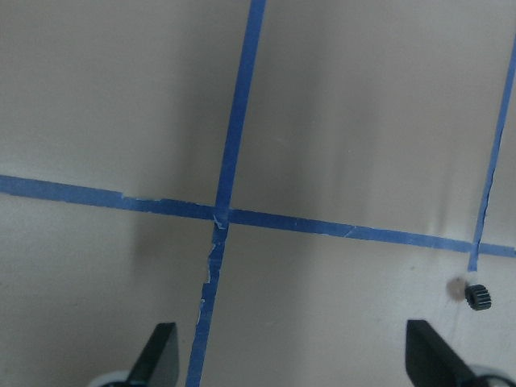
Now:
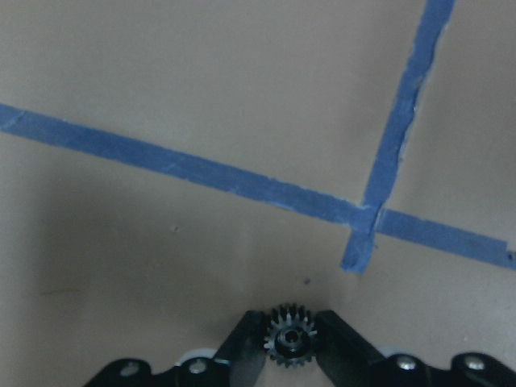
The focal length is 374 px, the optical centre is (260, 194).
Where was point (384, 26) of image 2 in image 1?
[478, 170]
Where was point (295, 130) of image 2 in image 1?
[452, 216]
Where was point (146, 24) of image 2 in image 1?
[401, 180]
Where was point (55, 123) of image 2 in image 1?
[366, 229]
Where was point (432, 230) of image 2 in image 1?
[494, 248]
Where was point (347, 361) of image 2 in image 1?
on the gripper
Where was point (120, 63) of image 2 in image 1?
[392, 198]
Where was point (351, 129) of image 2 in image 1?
[469, 212]
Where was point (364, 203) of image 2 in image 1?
[473, 242]
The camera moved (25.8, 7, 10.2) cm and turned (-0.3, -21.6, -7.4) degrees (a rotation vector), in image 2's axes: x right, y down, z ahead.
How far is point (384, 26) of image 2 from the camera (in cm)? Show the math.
Same point in image 1: (478, 170)
Lens distortion: small
Without the rotation = (478, 170) rotated by (0.3, 21.6, 7.4) degrees = (738, 209)
Disparity in x = 738 - 384 = 354 px
Pixels from centre = 738 - 260 = 478 px
Depth = (focal length * move right - pixels from centre * move ahead) / disparity = (374 * 25.8 - 478 * 10.2) / 354 = (9649.2 - 4875.6) / 354 = 4773.6 / 354 = 13.5 cm
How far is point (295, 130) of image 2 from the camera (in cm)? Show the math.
Same point in image 1: (452, 216)
Lens distortion: small
Without the rotation = (452, 216) rotated by (0.3, 21.6, 7.4) degrees = (679, 266)
Disparity in x = 679 - 295 = 384 px
Pixels from centre = 679 - 260 = 419 px
Depth = (focal length * move right - pixels from centre * move ahead) / disparity = (374 * 25.8 - 419 * 10.2) / 384 = (9649.2 - 4273.8) / 384 = 5375.4 / 384 = 14.0 cm
